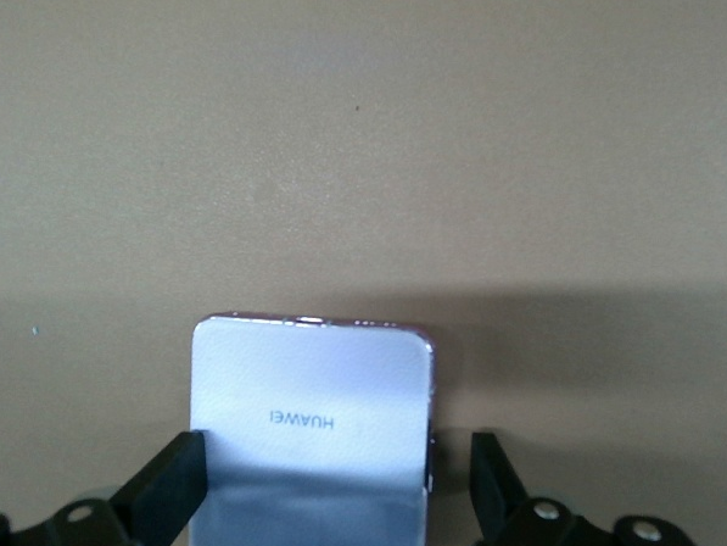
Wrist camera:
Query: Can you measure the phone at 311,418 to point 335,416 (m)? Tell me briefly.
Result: Straight line: 0.008 m.
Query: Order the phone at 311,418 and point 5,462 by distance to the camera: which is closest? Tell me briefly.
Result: the phone at 311,418
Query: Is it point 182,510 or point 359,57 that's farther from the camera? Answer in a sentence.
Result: Point 359,57, it's more distant.
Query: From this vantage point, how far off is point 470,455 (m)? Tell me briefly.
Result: Maybe 0.146 m.
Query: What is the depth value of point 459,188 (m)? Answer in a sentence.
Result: It's 0.151 m away.
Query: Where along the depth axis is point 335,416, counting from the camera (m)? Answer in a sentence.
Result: It's 0.141 m away.
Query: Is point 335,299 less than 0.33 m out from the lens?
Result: Yes
